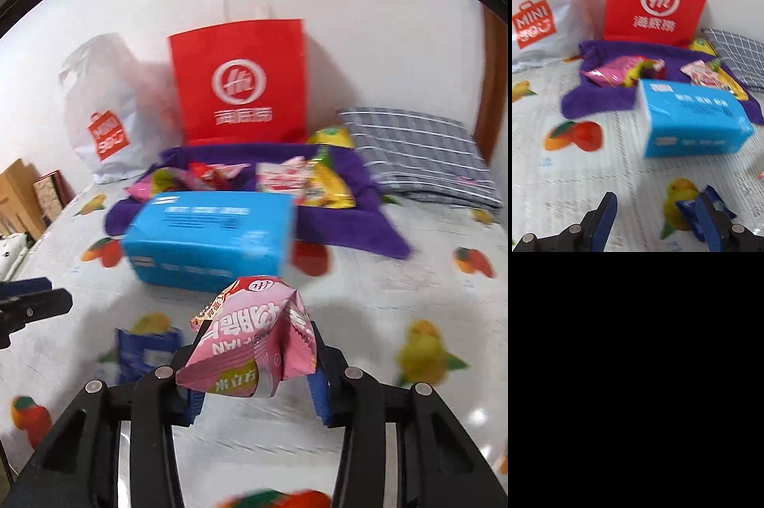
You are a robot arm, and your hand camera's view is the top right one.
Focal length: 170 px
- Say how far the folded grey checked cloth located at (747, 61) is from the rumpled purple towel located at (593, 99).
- 51.2 centimetres
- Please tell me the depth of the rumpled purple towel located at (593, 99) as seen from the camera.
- 23.2 centimetres
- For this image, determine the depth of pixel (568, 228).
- 6.8 centimetres
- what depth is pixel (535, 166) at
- 17.7 centimetres
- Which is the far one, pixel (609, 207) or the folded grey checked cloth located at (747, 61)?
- the folded grey checked cloth located at (747, 61)
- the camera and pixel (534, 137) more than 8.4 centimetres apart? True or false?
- true
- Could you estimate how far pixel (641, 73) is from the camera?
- 22.7 centimetres
